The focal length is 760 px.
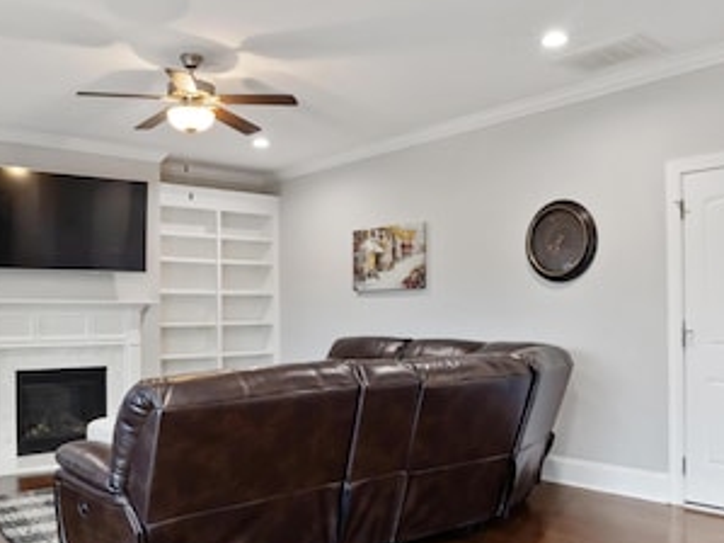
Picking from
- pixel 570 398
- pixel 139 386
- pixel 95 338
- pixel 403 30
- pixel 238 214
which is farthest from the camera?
pixel 238 214

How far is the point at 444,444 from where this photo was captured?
367cm

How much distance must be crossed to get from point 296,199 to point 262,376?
5057 mm

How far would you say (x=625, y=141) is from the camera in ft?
16.6

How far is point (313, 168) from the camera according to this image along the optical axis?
7609mm

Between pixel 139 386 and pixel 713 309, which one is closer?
pixel 139 386

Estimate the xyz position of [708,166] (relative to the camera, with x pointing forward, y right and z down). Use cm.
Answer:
(462, 203, -61)

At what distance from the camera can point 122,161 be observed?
6685 mm

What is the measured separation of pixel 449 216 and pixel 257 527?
3.67m

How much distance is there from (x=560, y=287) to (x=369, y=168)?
7.64 feet

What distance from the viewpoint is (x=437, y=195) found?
6.34m

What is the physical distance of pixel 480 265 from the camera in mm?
5953

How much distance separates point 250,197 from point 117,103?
255 centimetres

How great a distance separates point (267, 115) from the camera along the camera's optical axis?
588cm

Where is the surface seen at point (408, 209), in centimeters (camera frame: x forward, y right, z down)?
(658, 38, -52)

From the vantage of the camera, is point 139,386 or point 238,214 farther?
point 238,214

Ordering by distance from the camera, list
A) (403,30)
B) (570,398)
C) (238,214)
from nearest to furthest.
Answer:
1. (403,30)
2. (570,398)
3. (238,214)

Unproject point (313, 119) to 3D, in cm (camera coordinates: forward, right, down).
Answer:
(603, -39, -117)

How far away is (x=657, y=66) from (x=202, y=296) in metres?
4.66

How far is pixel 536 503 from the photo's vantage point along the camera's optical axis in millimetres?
4708

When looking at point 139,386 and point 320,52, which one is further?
point 320,52

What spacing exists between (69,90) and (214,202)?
8.55ft

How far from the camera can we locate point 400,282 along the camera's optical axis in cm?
657
